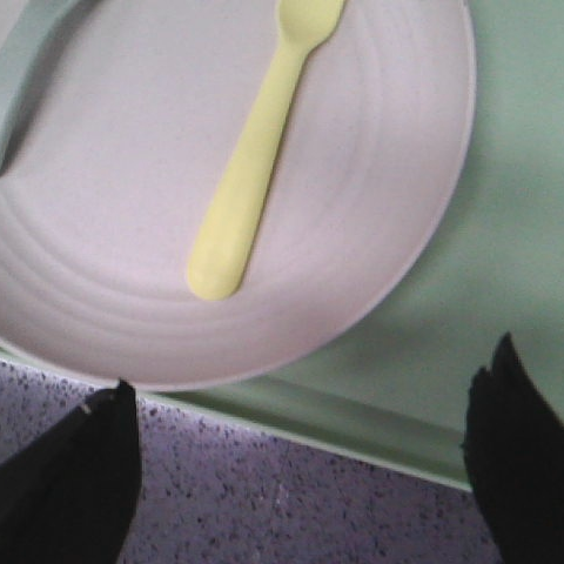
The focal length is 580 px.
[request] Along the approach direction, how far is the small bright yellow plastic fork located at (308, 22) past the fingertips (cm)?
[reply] approx. 16.1 cm
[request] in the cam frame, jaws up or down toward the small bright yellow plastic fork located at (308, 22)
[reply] up
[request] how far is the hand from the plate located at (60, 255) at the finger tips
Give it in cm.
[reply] approx. 15.6 cm
